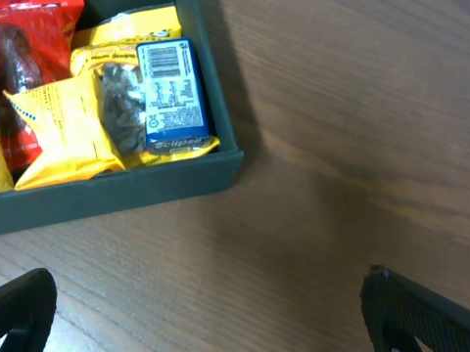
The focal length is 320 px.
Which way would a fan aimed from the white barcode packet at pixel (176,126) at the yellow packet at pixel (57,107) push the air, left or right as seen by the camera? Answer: left
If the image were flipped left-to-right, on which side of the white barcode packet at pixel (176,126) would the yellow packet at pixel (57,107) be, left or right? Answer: right
